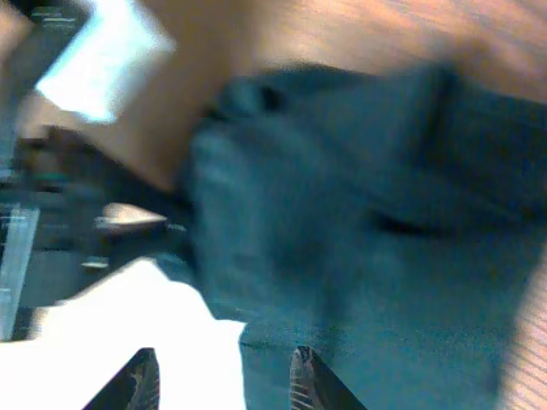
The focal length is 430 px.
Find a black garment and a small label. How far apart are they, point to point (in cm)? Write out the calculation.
Black garment: pixel (367, 180), depth ≈ 19.2 cm
Small label: pixel (118, 51), depth ≈ 14.6 cm
Difference across the image ≈ 10.9 cm
Depth difference = 19.2 - 14.6 = 4.6 cm
Total distance = √(difference across the image² + depth difference²) = √(10.9² + 4.6²) = 11.8 cm
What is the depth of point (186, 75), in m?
0.236
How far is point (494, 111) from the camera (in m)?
0.182
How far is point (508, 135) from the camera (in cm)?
18.1
